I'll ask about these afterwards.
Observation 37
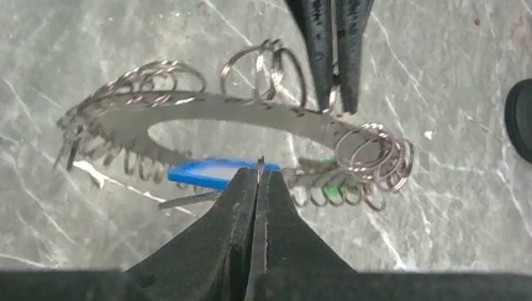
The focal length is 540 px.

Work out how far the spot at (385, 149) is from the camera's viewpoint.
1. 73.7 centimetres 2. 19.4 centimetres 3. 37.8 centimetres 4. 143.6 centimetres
2. 19.4 centimetres
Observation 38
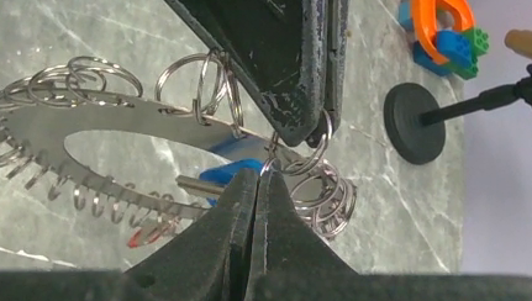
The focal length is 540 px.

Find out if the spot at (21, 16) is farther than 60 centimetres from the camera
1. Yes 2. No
2. No
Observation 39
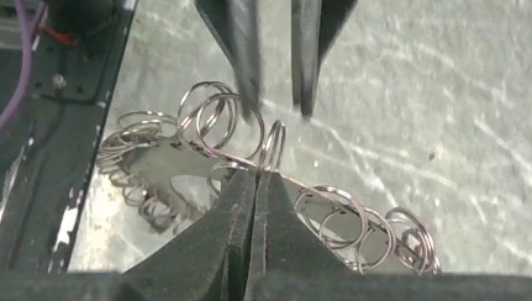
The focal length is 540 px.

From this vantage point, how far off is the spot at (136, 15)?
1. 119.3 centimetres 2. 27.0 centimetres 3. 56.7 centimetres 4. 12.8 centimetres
3. 56.7 centimetres
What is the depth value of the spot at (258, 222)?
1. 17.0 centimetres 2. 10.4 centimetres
2. 10.4 centimetres
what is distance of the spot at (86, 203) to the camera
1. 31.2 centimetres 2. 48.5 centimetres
2. 48.5 centimetres
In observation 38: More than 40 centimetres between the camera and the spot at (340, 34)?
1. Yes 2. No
2. No
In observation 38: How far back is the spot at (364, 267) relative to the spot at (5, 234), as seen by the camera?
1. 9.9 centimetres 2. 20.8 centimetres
2. 20.8 centimetres
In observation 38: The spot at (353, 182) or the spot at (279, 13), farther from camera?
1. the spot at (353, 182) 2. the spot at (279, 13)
1. the spot at (353, 182)
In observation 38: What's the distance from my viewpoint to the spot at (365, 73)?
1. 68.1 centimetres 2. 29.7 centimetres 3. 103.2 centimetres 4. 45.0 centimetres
1. 68.1 centimetres
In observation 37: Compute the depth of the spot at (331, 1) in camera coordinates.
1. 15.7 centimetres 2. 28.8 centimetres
1. 15.7 centimetres
